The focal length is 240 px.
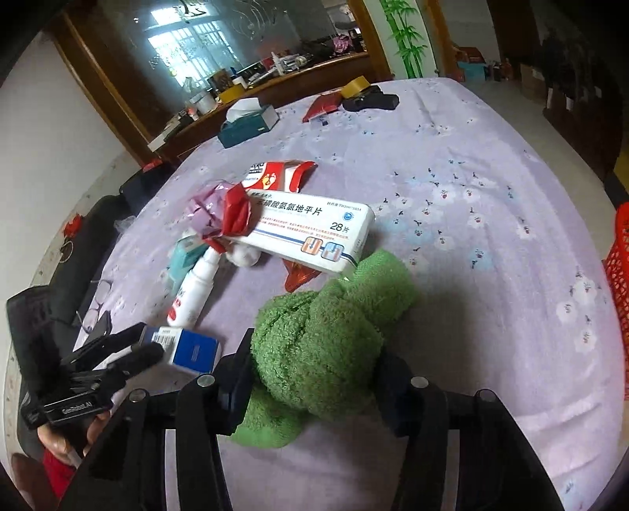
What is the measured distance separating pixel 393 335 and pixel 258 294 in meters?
0.126

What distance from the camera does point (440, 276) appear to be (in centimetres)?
15.9

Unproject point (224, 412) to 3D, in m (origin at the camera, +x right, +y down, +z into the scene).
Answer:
(-0.029, 0.048, 0.069)

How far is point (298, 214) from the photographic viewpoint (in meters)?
0.165

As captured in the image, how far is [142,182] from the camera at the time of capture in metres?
1.005

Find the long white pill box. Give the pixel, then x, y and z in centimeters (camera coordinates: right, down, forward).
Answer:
[311, 232], at (0.1, -2.5, 15.7)

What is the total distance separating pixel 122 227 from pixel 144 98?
2.585ft

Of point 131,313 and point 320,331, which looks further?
point 131,313

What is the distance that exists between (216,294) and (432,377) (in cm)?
21.5

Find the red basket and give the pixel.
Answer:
(619,276)

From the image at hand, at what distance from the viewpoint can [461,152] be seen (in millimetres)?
223

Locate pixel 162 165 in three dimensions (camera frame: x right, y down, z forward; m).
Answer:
(-0.846, -0.613, 1.103)

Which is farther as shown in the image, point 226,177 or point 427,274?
point 226,177

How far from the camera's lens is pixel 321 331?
0.310ft

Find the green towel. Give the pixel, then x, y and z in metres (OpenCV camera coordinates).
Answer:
[330,338], at (0.008, 0.026, 0.093)

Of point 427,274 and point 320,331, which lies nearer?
point 320,331

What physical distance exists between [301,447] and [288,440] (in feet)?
0.043

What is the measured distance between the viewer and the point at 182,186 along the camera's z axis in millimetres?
535

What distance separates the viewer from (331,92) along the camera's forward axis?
0.505 m

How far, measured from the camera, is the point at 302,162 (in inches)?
12.05
